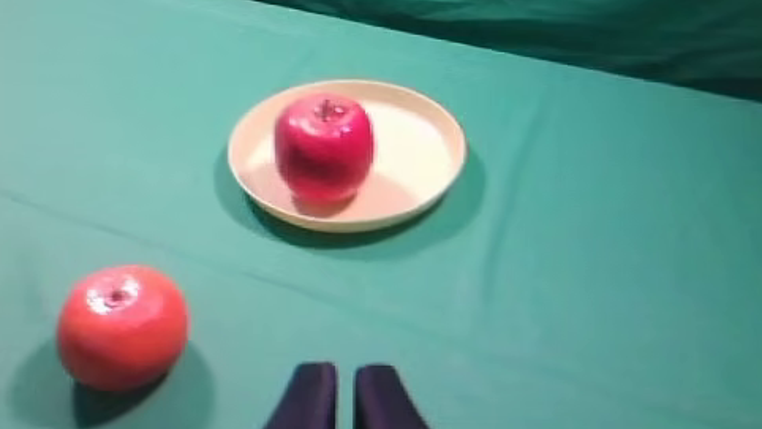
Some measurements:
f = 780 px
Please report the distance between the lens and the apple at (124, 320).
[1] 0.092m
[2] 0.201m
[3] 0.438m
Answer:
3
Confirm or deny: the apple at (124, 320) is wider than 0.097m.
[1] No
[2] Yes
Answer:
1
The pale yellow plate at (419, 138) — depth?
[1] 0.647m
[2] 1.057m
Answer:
1
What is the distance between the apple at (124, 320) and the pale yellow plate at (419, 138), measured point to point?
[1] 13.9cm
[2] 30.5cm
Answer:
2
